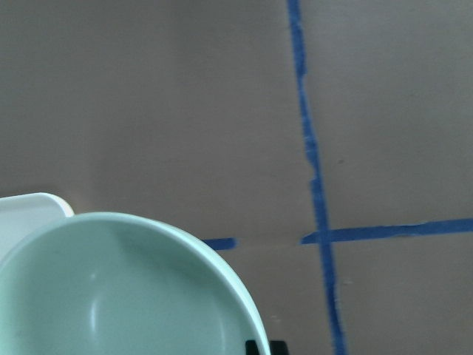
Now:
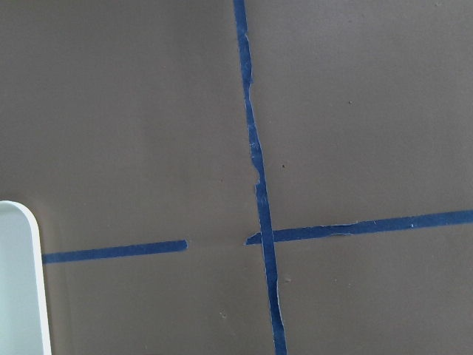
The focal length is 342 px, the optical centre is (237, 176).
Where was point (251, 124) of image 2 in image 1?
[305, 116]
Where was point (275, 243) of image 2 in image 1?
[332, 243]
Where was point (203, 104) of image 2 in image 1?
[253, 96]
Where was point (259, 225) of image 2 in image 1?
[315, 224]
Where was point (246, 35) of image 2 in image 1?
[299, 23]
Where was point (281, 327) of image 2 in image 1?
[340, 333]
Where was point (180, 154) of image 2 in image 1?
[228, 148]
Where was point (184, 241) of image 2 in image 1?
[232, 239]
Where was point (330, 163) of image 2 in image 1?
[393, 157]
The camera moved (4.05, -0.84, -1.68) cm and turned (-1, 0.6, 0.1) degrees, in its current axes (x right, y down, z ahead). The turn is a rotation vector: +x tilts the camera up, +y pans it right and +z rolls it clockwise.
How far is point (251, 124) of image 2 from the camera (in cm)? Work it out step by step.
Match in image 1: (305, 116)
Lens distortion: small
With the camera's turn undone = (305, 116) rotated by (1, -0.6, -0.1) degrees = (301, 110)
Disparity in x = 301 - 251 = 50 px
Pixels from centre = 301 - 237 = 64 px
Depth = (focal length * move right - pixels from centre * move ahead) / disparity = (342 * 4.05 - 64 * (-1.68)) / 50 = (1385.1 - (-107.52)) / 50 = 1492.62 / 50 = 29.9 cm
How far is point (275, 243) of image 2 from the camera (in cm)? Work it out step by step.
Match in image 1: (332, 243)
Lens distortion: small
With the camera's turn undone = (332, 243) rotated by (1, -0.6, -0.1) degrees = (328, 236)
Disparity in x = 328 - 275 = 53 px
Pixels from centre = 328 - 237 = 91 px
Depth = (focal length * move right - pixels from centre * move ahead) / disparity = (342 * 4.05 - 91 * (-1.68)) / 53 = (1385.1 - (-152.88)) / 53 = 1537.98 / 53 = 29.0 cm
